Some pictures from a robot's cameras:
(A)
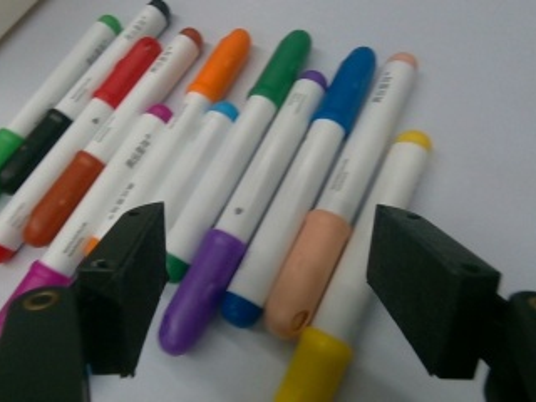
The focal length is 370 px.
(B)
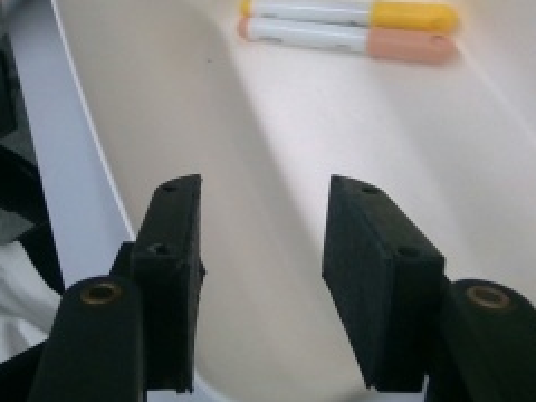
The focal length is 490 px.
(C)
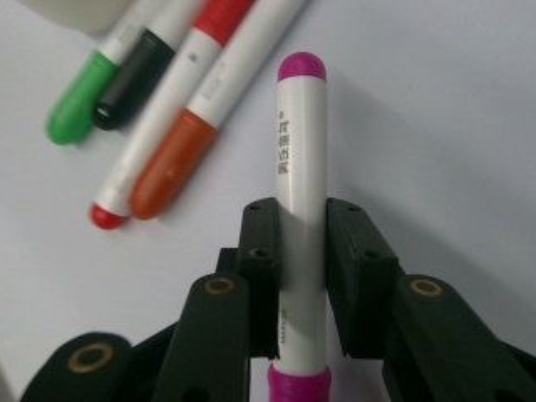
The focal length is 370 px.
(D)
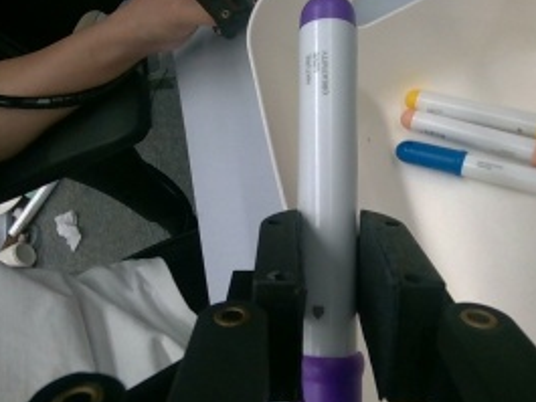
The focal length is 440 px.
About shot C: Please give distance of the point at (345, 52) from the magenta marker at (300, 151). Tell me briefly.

roughly 0.067 meters

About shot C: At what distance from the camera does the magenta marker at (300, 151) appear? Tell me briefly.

The depth is 0.089 meters.

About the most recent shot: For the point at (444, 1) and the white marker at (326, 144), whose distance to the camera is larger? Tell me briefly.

The point at (444, 1) is the farther one.

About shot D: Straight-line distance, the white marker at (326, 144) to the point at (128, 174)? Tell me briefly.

Approximately 0.469 meters.

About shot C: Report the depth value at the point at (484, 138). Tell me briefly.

About 0.116 meters.

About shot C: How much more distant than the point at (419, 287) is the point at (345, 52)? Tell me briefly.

Something like 0.067 meters.

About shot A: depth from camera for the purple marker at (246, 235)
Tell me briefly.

It's about 0.142 meters away.

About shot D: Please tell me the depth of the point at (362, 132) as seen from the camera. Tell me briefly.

That's 0.322 meters.

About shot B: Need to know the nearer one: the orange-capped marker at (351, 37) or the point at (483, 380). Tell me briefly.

The point at (483, 380) sits closer.

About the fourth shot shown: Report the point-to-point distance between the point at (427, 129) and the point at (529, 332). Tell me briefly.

Around 0.142 meters, point to point.

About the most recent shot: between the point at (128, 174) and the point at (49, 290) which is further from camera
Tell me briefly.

Looks like the point at (128, 174).

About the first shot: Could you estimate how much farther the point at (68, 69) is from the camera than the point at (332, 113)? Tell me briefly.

The gap is 0.036 meters.

